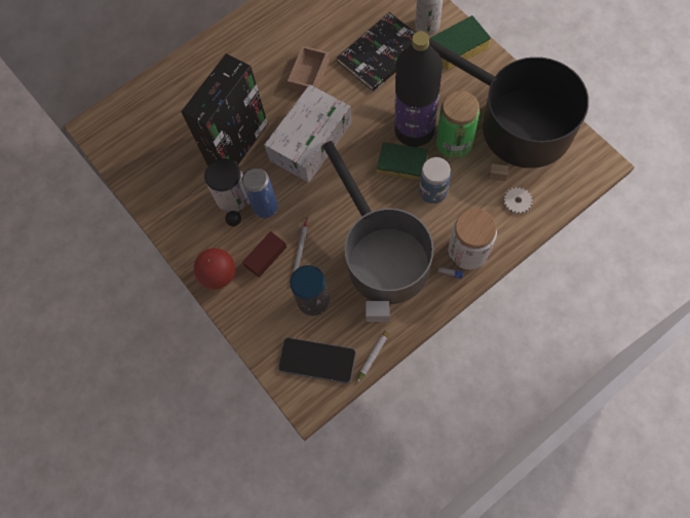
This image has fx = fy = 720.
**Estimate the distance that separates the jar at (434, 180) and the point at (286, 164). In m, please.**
0.32

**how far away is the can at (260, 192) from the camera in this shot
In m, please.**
1.40

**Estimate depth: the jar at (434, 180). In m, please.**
1.41

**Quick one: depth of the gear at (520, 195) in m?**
1.49

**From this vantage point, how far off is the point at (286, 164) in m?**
1.52

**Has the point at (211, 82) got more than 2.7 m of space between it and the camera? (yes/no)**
No.

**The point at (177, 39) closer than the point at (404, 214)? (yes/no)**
No.

